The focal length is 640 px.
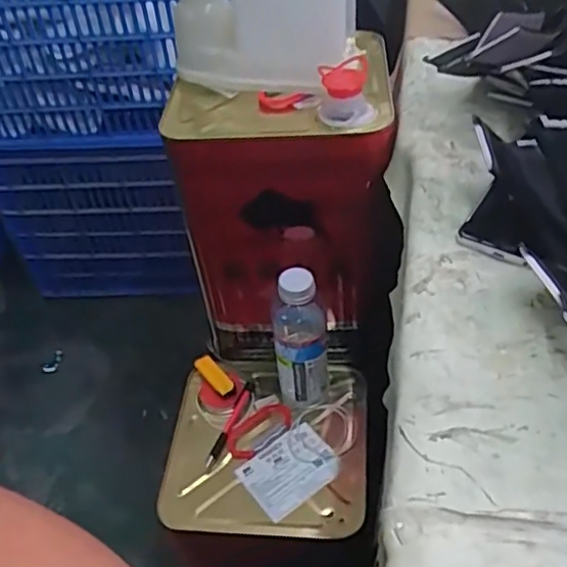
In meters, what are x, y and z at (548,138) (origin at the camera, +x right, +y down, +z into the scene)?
(0.192, -0.105, 0.464)

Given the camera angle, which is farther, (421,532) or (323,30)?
(323,30)

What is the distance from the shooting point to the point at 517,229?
48.8 cm

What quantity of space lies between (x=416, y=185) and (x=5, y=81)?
0.98m

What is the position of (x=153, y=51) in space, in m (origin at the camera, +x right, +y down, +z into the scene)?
(-0.233, -0.417, 1.179)

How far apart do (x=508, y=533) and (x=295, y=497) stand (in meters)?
0.44

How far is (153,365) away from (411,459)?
42.83 inches

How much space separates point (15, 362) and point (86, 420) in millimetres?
281

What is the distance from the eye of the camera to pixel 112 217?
4.634 ft

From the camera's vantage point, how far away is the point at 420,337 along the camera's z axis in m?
0.45

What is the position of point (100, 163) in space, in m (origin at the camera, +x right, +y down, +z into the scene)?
(-0.363, -0.237, 1.299)

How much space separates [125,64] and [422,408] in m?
1.00

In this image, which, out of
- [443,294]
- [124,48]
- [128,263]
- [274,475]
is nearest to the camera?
[443,294]

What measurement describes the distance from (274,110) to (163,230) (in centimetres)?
73.8

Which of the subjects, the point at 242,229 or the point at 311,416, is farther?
the point at 311,416

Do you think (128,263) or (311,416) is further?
(128,263)

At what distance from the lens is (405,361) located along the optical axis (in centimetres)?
43.4

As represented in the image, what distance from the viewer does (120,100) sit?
1234mm

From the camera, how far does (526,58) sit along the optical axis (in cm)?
59.7

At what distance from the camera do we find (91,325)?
148.4 cm

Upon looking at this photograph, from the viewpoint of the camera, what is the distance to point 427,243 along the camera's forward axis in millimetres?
515

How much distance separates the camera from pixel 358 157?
2.175ft

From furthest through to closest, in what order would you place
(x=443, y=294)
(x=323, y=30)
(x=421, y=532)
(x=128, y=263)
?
(x=128, y=263), (x=323, y=30), (x=443, y=294), (x=421, y=532)
